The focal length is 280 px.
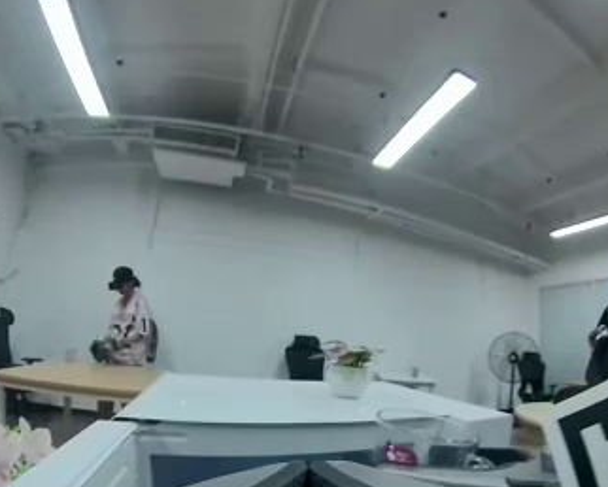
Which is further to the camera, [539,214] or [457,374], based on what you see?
[539,214]

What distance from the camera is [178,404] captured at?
0.26m

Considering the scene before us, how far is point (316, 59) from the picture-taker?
9.067 ft

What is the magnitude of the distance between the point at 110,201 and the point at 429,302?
4.71 m

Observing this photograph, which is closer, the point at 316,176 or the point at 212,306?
the point at 212,306

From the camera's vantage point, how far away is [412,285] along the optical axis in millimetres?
4112

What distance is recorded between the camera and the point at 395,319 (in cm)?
387.2

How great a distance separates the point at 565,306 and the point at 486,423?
5.81 metres

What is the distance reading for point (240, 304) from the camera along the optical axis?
340.7 centimetres

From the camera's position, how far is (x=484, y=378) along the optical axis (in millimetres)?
4011

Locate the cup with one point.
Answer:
(410, 436)

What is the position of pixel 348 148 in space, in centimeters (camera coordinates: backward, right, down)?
(-405.1, 60.7, -133.9)

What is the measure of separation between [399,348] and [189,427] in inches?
159.92

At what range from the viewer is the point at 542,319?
4362 millimetres

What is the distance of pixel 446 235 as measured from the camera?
13.810 ft

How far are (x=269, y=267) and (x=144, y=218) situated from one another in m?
1.72

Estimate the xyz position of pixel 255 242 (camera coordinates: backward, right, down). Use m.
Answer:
(-3.704, -0.617, -0.023)
